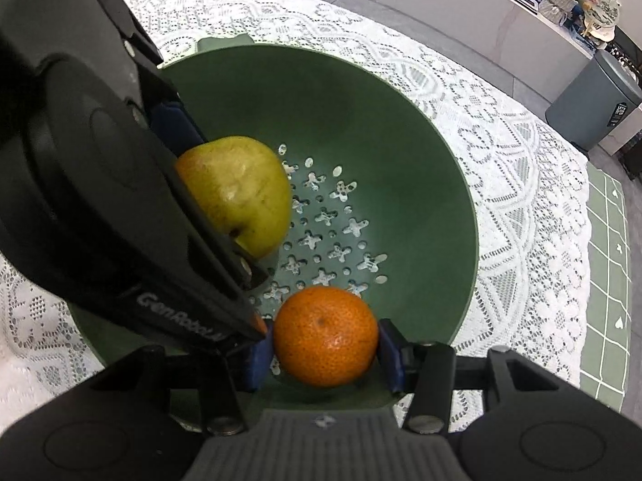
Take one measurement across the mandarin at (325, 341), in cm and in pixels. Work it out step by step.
Actual size: about 4.0 cm
Endpoints: (325, 286), (325, 387)
Size in the image = 387 - 286 = 101 px
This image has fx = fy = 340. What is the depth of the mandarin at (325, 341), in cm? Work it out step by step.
Distance from the camera = focal length * actual size / size in the image = 340 * 4.0 / 101 = 13.5 cm
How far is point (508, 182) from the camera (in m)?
0.29
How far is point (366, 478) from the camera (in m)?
0.04
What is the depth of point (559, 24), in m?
0.94
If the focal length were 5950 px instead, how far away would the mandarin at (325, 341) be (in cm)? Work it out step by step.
Distance from the camera = focal length * actual size / size in the image = 5950 * 4.0 / 101 = 235.6 cm
